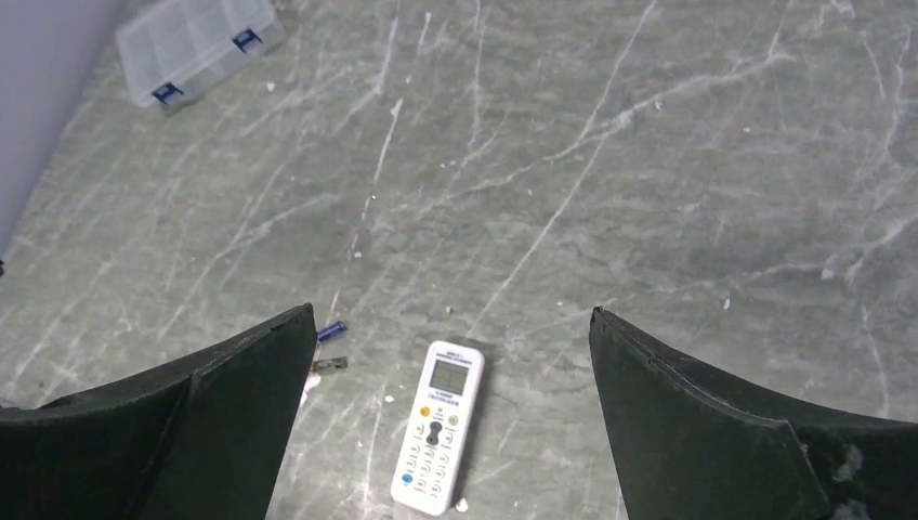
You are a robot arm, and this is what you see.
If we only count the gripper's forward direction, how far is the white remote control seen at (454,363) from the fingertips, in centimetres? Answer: 10.2
